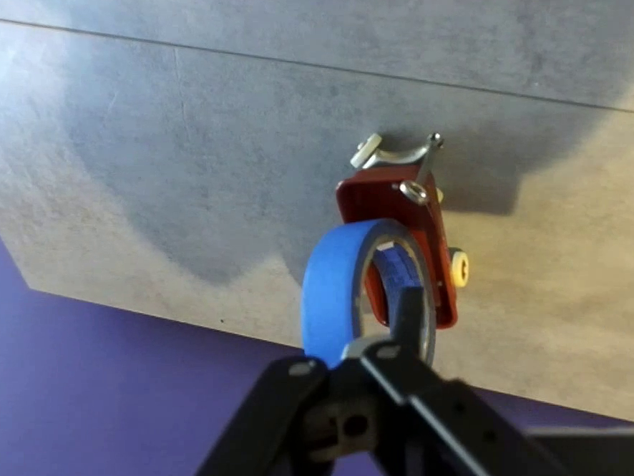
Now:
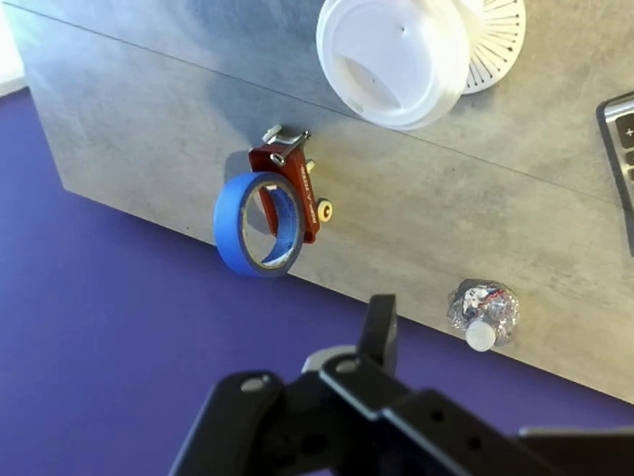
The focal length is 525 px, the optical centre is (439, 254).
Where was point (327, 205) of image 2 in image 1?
[463, 259]
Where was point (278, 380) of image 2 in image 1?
on the gripper
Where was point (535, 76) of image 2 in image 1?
out of view
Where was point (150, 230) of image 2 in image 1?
[165, 330]
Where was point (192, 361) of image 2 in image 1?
out of view
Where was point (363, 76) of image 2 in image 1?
out of view
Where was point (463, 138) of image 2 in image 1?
out of view
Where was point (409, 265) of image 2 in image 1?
[602, 335]
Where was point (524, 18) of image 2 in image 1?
out of view
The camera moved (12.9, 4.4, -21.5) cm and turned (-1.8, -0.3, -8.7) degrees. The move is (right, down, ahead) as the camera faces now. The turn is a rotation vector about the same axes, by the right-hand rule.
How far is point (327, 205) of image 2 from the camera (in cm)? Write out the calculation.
Same point in image 1: (463, 259)
Lens distortion: small
Without the rotation = (463, 259) rotated by (1.8, 0.3, 8.7) degrees = (466, 246)
Disparity in x = 466 - 327 = 139 px
Pixels from centre = 466 - 439 = 27 px
Depth = (focal length * move right - pixels from centre * move ahead) / disparity = (525 * 12.9 - 27 * (-21.5)) / 139 = (6772.5 - (-580.5)) / 139 = 7353 / 139 = 52.9 cm
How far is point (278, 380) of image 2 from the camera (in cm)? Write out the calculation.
Same point in image 1: it moves with the camera, so can't triangulate
Depth ~ 11.1 cm
